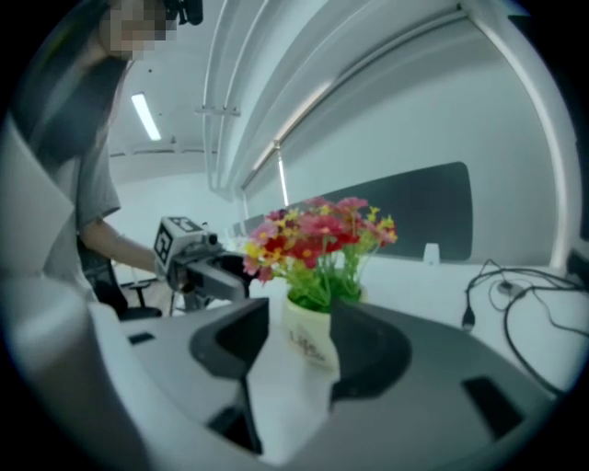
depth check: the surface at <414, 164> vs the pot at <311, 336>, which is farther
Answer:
surface at <414, 164>
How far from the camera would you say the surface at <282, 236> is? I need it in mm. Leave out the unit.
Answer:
132
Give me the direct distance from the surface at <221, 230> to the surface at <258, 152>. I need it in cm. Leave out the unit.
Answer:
248.0
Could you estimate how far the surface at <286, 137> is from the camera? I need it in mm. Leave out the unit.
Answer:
1202
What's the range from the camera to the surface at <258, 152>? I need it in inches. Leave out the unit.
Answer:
62.8
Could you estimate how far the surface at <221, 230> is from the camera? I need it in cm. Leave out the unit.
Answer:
335.6
